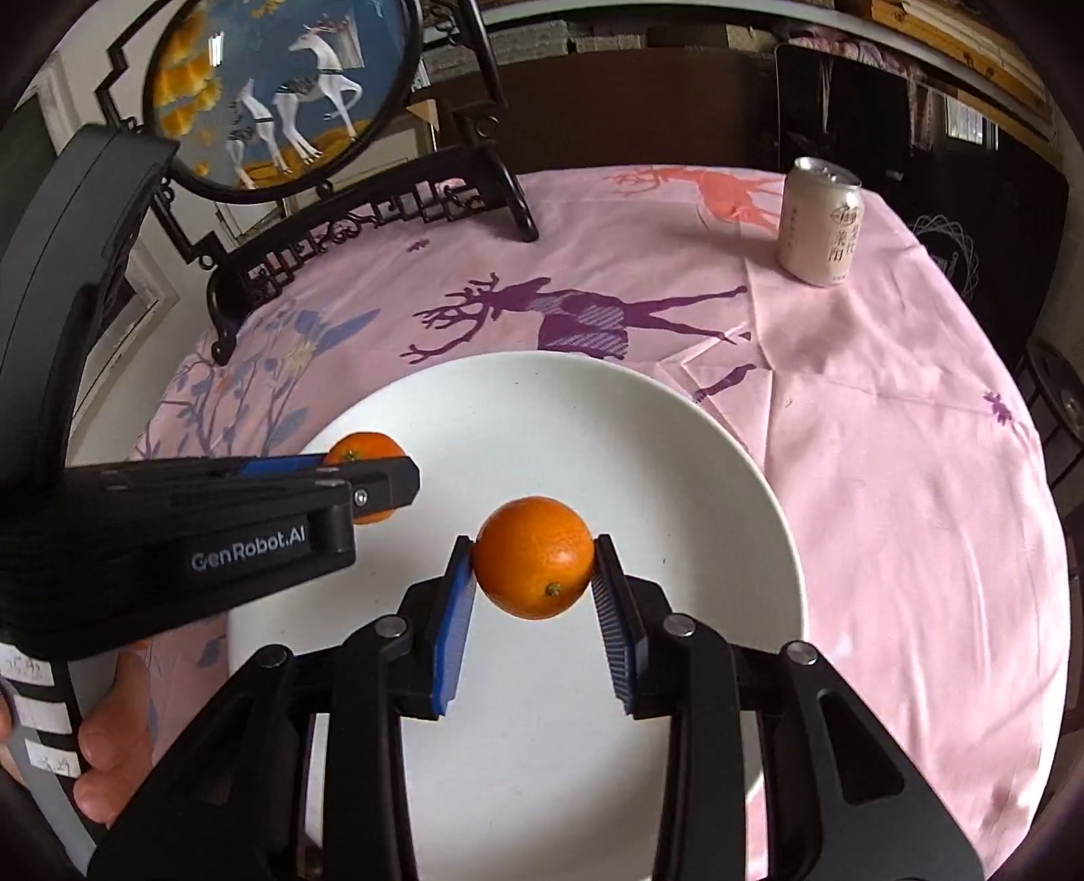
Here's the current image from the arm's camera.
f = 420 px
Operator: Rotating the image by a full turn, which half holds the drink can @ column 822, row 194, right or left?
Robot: Right.
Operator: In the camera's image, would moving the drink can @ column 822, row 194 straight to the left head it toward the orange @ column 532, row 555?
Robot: Yes.
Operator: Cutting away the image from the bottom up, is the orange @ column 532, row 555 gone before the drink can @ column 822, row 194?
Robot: Yes.
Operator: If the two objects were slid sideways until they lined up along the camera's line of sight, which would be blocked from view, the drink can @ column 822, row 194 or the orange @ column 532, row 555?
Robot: The drink can.
